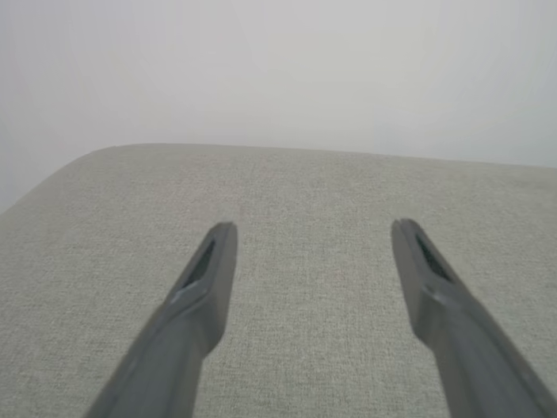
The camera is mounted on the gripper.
The distance from the camera to the spot at pixel (70, 146) comes out to 78.4 cm.
Comparing the spot at pixel (527, 224) with the spot at pixel (188, 173), the object at greater depth is the spot at pixel (188, 173).
Of the spot at pixel (391, 353) and the spot at pixel (313, 209), the shallower in depth is the spot at pixel (391, 353).
The spot at pixel (216, 69) has a depth from the camera of 67.8 cm.
The segment joining the spot at pixel (391, 353) and the spot at pixel (70, 146) has a length of 74.2 cm.
